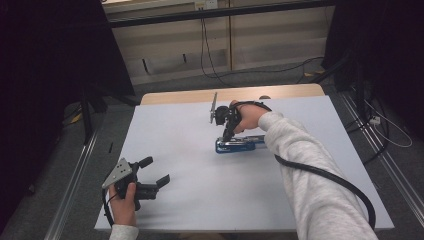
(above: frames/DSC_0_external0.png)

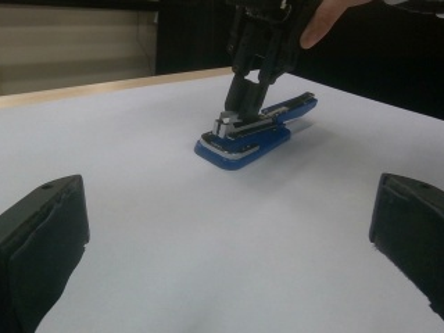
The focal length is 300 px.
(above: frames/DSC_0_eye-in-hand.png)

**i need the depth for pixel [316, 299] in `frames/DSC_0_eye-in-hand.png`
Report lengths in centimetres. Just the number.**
19.4

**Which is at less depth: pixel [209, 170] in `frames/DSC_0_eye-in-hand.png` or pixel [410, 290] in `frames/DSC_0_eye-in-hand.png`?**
pixel [410, 290] in `frames/DSC_0_eye-in-hand.png`

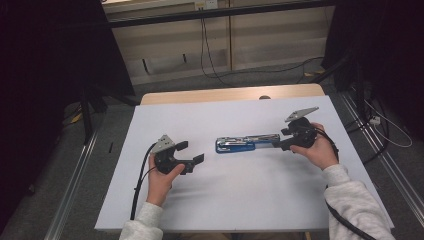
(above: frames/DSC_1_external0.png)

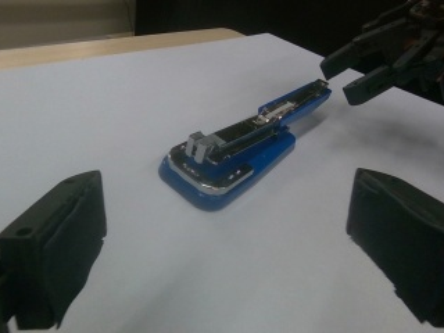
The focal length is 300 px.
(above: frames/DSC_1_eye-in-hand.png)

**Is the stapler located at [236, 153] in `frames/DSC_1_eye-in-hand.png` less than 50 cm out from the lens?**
yes

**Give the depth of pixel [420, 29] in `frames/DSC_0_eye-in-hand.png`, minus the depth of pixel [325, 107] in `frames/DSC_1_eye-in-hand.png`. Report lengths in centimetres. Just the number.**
37.8

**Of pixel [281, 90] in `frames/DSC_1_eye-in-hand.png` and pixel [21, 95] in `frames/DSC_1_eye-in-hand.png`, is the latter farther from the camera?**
no

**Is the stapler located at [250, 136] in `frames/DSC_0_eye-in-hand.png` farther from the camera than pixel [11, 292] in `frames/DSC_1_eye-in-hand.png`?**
yes

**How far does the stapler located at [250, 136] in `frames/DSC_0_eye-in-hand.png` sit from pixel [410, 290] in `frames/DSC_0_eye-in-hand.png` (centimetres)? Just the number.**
19.4

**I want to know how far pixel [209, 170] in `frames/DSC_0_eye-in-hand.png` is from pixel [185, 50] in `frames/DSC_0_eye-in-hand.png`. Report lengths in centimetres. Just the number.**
142.6

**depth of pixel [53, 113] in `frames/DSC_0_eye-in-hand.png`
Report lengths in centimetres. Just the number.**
34.5

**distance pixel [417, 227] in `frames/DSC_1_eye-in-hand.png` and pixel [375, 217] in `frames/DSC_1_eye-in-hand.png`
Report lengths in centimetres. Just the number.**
1.3

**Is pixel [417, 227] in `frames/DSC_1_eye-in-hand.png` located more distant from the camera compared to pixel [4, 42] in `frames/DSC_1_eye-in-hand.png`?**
no

